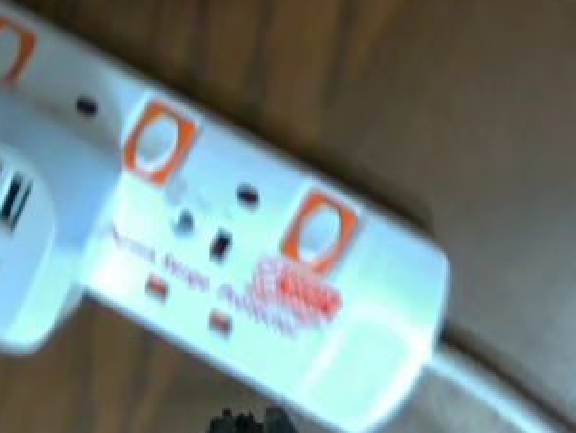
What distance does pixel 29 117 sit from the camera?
5.96 inches

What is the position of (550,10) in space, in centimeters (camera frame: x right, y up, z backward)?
(7.5, 6.0, -18.9)

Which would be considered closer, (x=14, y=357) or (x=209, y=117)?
(x=209, y=117)

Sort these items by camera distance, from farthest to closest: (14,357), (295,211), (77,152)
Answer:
(14,357) → (295,211) → (77,152)

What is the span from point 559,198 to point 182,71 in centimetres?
12.5

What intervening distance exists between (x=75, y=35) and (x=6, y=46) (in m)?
0.027

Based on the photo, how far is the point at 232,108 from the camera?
20.2 centimetres

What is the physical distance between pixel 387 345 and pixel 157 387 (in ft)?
0.300

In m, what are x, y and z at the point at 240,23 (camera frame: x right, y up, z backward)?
(-0.016, 0.060, -0.196)

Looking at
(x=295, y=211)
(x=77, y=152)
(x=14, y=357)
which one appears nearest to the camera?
(x=77, y=152)

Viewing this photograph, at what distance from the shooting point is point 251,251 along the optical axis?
184 mm

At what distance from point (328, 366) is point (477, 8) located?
116mm

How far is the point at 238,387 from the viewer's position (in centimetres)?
22.5

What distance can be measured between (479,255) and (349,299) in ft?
0.161

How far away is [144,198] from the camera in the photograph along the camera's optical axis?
0.180 m

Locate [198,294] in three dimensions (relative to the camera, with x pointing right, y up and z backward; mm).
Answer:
(-28, -24, -189)

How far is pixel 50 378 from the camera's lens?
0.231 meters

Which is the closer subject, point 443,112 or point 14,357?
point 443,112

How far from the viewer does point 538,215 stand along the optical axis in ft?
0.660

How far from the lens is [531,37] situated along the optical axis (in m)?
0.191

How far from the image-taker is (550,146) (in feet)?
0.644

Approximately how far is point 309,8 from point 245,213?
67 millimetres

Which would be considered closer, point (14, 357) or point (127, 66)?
point (127, 66)
